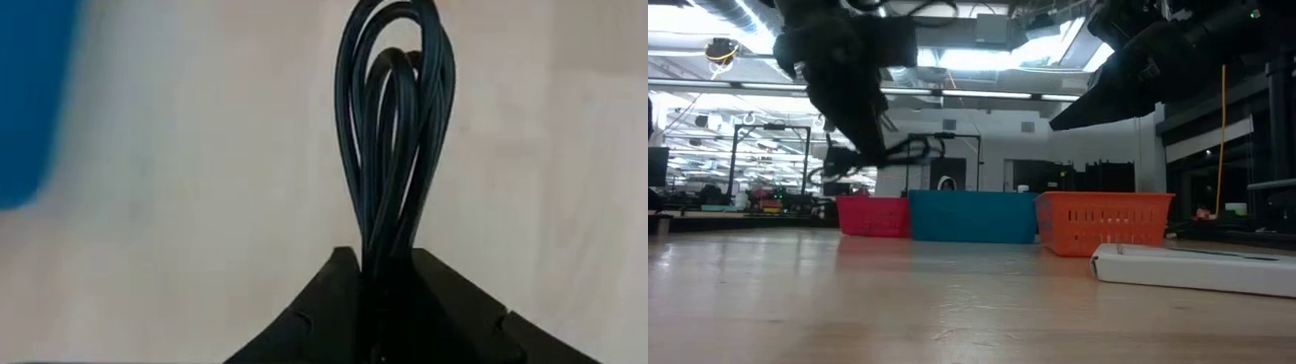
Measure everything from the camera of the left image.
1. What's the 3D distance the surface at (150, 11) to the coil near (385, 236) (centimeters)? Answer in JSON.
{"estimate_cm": 16.5}
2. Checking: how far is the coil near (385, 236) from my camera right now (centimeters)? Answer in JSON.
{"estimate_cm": 9.3}
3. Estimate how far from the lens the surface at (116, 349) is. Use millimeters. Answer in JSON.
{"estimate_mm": 185}
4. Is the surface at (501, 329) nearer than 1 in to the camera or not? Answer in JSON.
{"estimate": false}
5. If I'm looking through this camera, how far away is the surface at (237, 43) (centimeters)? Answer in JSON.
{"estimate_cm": 20.1}
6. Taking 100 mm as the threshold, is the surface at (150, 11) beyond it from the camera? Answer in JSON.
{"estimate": true}
